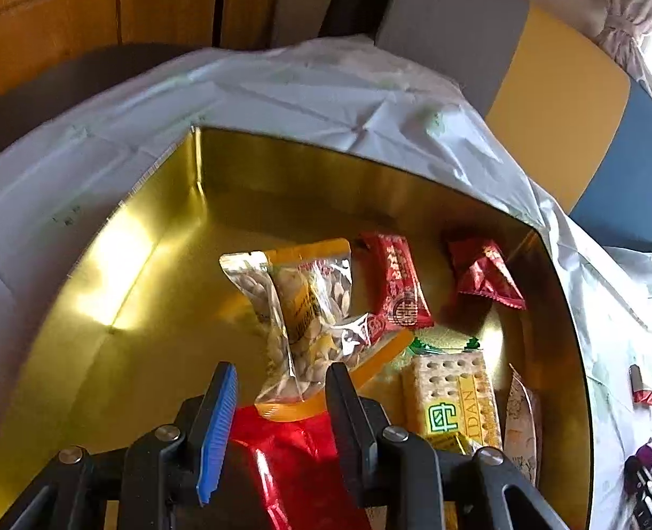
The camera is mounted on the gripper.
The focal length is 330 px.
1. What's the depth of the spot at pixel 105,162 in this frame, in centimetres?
23
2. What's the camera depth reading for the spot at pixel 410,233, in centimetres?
25
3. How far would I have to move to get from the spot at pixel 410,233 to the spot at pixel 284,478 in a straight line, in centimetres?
20
